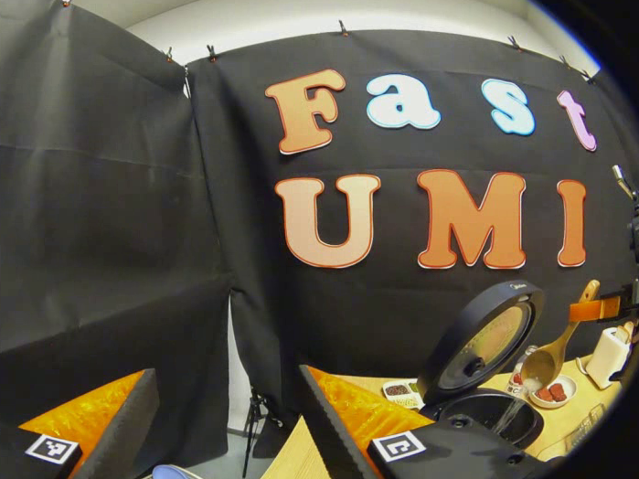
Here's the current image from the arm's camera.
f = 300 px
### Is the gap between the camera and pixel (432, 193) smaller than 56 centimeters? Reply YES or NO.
NO

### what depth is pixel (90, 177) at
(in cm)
I'd say 44 centimeters.

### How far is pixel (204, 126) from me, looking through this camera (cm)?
I'd estimate 95 centimeters.

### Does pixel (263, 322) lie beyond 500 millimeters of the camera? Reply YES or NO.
YES

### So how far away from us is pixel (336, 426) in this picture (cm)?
9 centimeters or so.

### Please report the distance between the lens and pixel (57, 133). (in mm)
About 350 millimeters.

